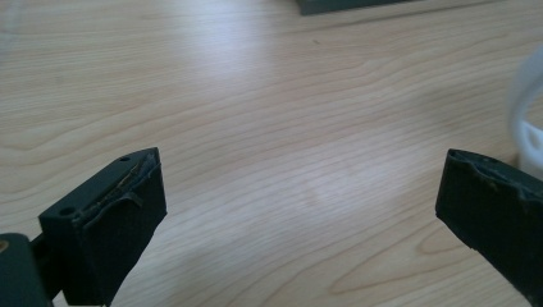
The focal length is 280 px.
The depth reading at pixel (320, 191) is 0.155 m.
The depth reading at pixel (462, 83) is 0.213 m.
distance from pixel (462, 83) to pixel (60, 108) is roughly 0.283 m
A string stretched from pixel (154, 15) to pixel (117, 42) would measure 0.042 m.
